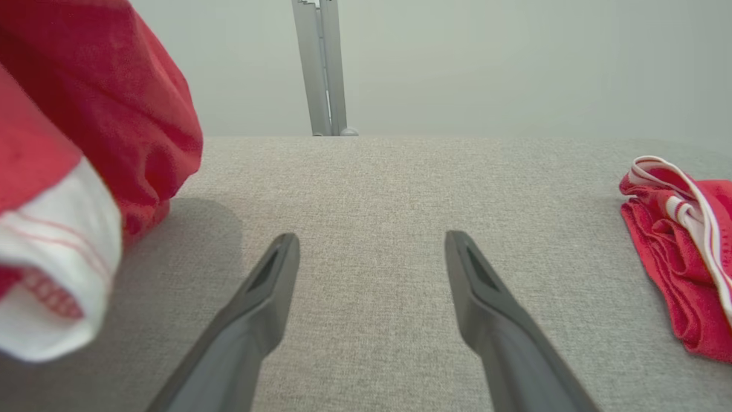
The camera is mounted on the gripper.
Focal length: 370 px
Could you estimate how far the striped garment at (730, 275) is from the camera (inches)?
7.6 inches

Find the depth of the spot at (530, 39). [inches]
23.8 inches

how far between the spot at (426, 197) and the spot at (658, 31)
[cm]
56.9 centimetres

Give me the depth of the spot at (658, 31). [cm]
57.5 centimetres

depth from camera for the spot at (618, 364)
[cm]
17.3 centimetres

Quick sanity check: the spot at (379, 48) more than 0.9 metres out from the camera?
no

